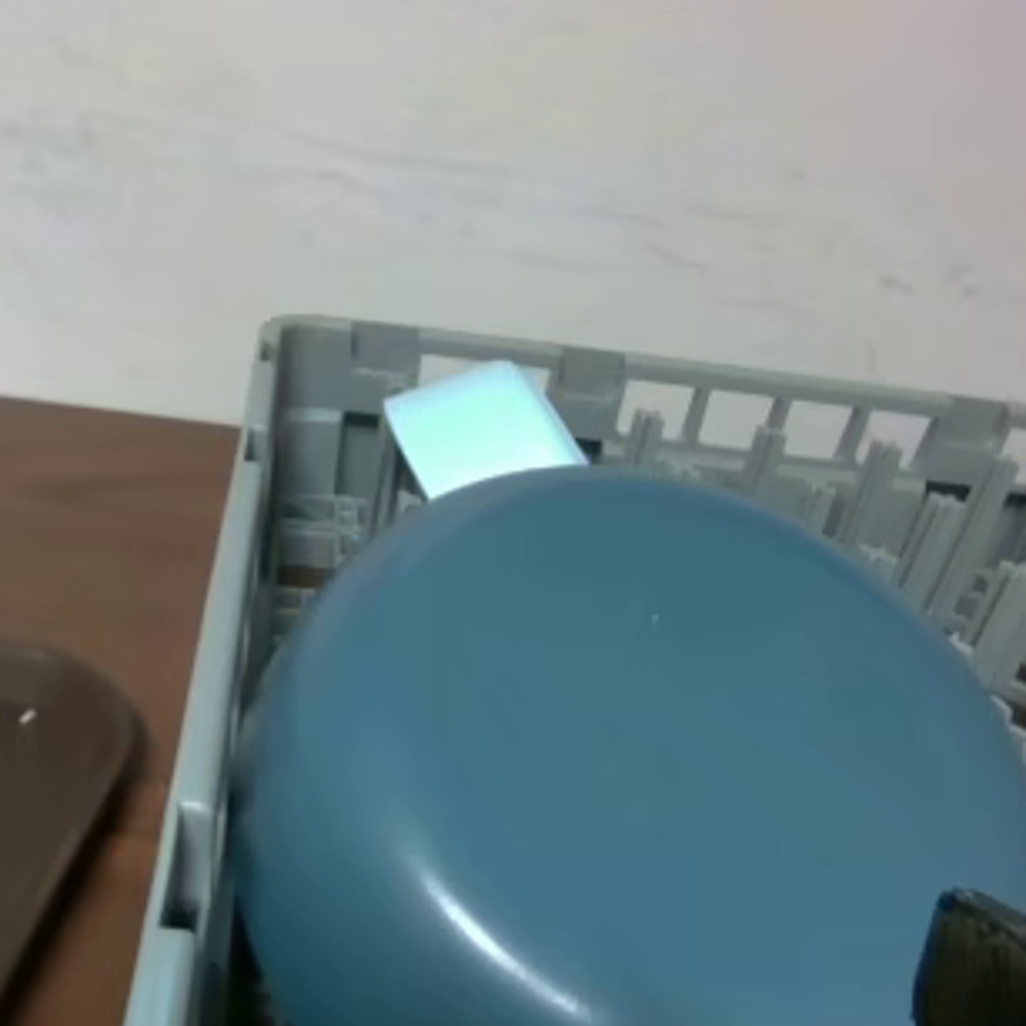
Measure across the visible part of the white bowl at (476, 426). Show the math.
Real size ~ 5.0 cm
Edges: (406, 457), (552, 408)
Apparent size = sqrt((552 - 406)**2 + (457 - 408)**2) = 154 px
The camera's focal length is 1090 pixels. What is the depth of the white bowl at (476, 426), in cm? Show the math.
Depth = focal length * real size / apparent size = 1090 * 5.0 / 154 = 35.4 cm
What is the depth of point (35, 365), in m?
0.600
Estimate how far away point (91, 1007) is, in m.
0.280
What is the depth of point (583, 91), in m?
0.524
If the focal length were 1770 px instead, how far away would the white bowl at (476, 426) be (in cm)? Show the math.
Depth = focal length * real size / apparent size = 1770 * 5.0 / 154 = 57.5 cm
